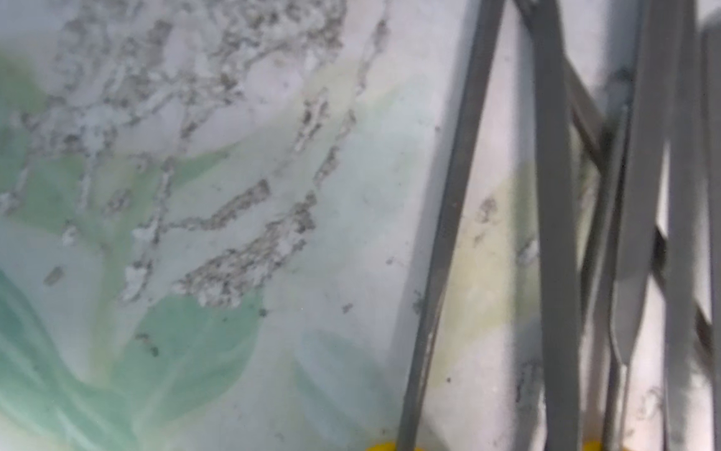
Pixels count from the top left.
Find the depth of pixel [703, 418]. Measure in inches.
3.3 inches.
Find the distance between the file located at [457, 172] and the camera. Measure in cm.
7.7 centimeters.
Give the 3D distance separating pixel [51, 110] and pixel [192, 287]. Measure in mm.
37 millimeters.
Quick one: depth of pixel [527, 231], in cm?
7.9 centimeters.
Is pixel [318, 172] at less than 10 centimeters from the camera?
Yes.
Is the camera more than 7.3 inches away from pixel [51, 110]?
No.
